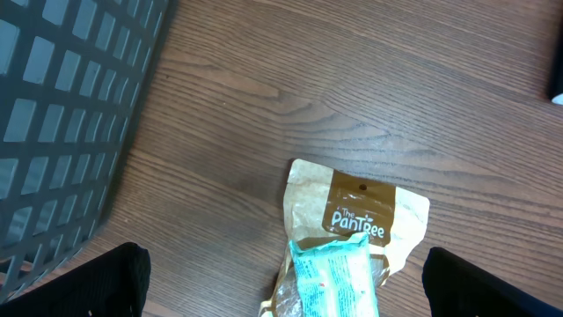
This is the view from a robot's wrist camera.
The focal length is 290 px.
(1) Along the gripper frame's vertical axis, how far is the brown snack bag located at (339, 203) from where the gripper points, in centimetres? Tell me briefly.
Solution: Move the gripper 9.4 cm down.
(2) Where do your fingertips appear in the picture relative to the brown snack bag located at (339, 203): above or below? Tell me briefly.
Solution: The fingertips appear below the brown snack bag located at (339, 203) in the picture.
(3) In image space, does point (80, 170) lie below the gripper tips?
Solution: No.
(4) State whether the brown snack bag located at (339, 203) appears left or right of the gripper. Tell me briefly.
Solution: Right!
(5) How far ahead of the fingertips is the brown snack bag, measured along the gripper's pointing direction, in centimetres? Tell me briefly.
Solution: 16.7 cm ahead.
